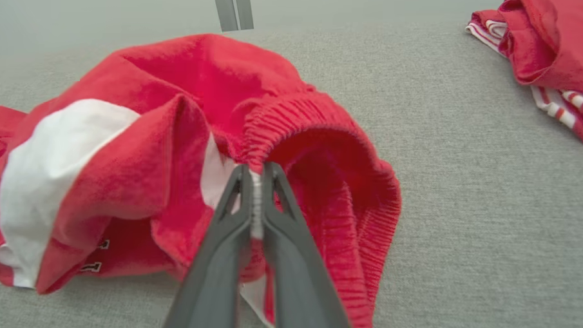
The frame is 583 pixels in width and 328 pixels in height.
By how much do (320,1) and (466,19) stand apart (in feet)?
1.153

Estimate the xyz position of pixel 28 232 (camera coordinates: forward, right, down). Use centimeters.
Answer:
(11.8, -11.0, 2.9)

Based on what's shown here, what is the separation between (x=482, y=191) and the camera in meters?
0.192

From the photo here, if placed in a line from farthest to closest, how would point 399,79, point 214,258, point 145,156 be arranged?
point 399,79 → point 145,156 → point 214,258

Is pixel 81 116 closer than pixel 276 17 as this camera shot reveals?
Yes

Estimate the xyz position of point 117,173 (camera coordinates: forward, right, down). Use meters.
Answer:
(0.096, -0.056, 0.003)

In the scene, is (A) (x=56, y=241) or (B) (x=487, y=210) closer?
(A) (x=56, y=241)

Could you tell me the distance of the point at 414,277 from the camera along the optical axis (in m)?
0.161

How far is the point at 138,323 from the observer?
5.94 inches

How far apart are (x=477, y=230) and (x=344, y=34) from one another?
0.836ft

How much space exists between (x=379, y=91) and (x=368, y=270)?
0.158 metres

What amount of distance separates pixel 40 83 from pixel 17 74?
7.3 centimetres

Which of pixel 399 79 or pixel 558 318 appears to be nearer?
pixel 558 318

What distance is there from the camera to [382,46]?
32.5 centimetres

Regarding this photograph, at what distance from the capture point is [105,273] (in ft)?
0.488

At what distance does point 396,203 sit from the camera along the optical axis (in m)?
0.163

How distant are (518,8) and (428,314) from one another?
283mm

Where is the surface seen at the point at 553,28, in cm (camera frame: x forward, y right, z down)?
(24.3, 18.7, -9.8)

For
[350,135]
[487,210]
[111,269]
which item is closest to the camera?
[350,135]

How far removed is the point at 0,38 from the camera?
0.728 metres

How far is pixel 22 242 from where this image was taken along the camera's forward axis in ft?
0.403

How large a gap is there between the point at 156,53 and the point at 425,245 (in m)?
0.164

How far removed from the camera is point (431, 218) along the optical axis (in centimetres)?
18.1
